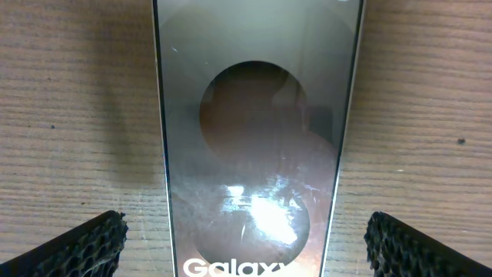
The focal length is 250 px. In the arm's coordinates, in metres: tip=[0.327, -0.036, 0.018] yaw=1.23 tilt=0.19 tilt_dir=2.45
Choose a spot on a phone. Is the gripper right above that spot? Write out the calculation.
Phone: pixel (257, 56)
Spot straight below the gripper: (242, 199)
Gap right in the image ≈ 0.005 m
Gap up in the image ≈ 0.063 m
Image right, in the arm's axes = (cos(yaw), sin(yaw)) = (cos(1.23), sin(1.23)) = (0.334, 0.942)
Image up, in the arm's axes = (-sin(yaw), cos(yaw)) = (-0.942, 0.334)
Move = gap right × image right + gap up × image up = 0.005 × (0.334, 0.942) + 0.063 × (-0.942, 0.334) = (-0.058, 0.026) m
Target = tip + move = (0.327, -0.036) + (-0.058, 0.026) = (0.269, -0.010) m
Length of the move = √((-0.058)² + 0.026²) = 0.064 m
Lined up (within 0.02 m)? 0.064 ≥ 0.02, so no
